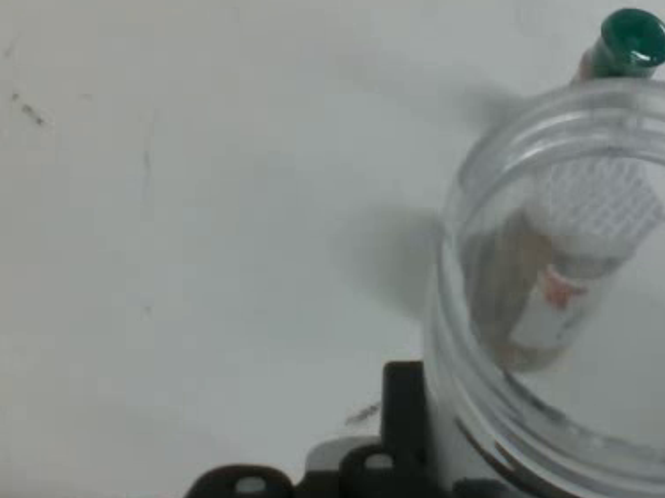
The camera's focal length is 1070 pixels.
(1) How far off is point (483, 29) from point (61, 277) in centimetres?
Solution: 29.2
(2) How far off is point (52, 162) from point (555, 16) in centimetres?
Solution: 31.5
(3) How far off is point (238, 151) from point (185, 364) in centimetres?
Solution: 12.7
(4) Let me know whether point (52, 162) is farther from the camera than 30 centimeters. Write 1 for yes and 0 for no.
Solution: 1
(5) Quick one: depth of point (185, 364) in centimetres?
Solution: 50.7
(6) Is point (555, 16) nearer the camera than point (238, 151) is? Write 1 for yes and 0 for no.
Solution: 0
